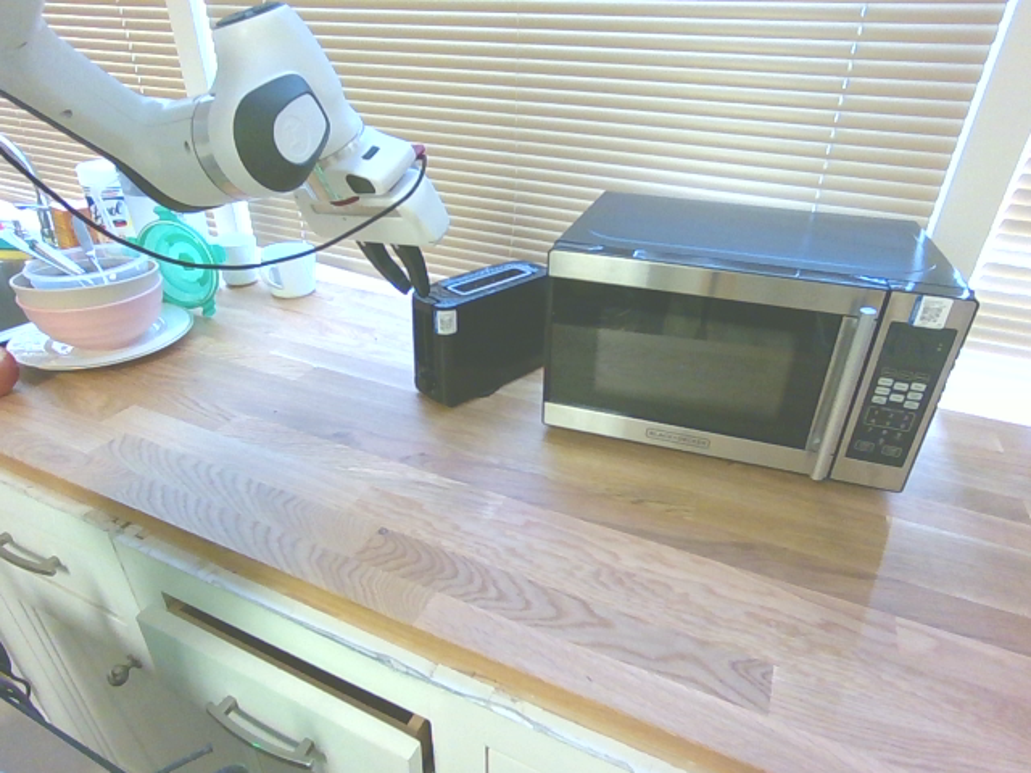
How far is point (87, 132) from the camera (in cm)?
51.2
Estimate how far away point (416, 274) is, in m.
0.76
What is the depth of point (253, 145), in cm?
51.7
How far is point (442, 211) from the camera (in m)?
0.67
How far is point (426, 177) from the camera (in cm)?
65.3
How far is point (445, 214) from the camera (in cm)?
67.7
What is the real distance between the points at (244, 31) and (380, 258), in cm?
28.5
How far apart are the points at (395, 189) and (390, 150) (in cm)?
3.8
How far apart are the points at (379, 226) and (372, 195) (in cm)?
5.9
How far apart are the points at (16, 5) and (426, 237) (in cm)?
37.0
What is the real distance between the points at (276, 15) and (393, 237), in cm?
23.3
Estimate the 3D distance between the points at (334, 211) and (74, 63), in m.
0.27
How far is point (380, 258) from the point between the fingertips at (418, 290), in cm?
6.4
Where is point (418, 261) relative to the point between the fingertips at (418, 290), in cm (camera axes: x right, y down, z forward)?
0.9, -2.5, -6.0
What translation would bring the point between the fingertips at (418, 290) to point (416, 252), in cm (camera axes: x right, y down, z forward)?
0.9, -3.5, -6.9
